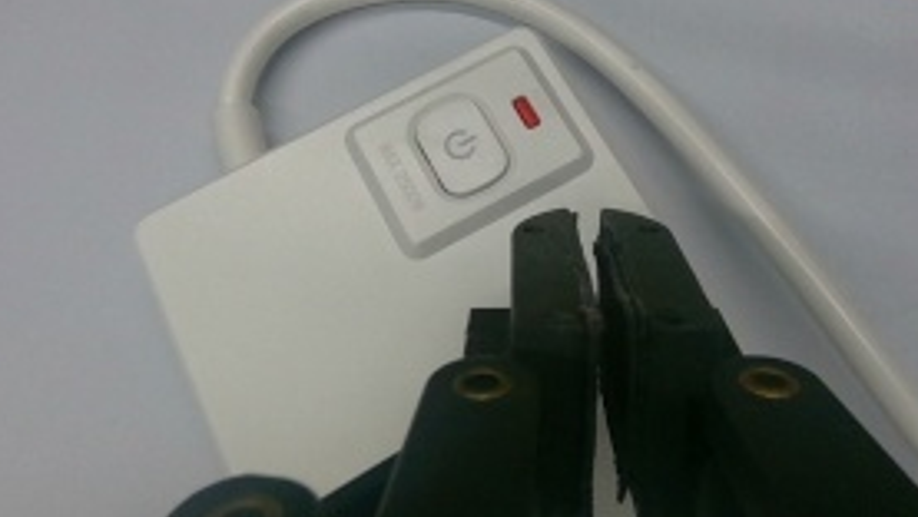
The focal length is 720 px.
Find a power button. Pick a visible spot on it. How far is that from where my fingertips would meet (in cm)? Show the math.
Where the fingertips would meet: at (579, 269), depth: about 11.2 cm
Power button: at (459, 137), depth: about 13.1 cm
Ahead = object depth - fingertip depth = 13.1 - 11.2 = 1.9 cm
Right of the fingertips: about -2.0 cm
Down from the fingertips: about -2.3 cm
Straight-line distance = sqrt(ahead^2 + right^2 + down^2) = sqrt(1.9^2 + (-2.0)^2 + (-2.3)^2) = 3.6 cm
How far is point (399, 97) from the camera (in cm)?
13.7
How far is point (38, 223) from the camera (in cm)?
15.8
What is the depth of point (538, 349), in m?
0.076
